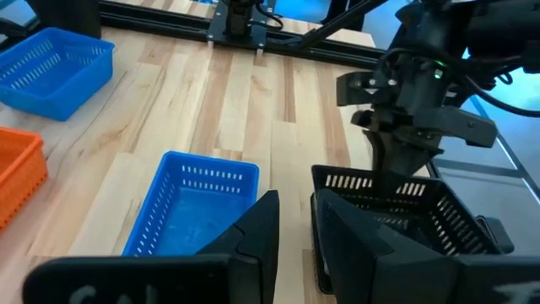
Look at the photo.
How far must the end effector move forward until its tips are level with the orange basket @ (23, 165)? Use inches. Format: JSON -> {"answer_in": 6.7}
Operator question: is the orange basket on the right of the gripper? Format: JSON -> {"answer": false}
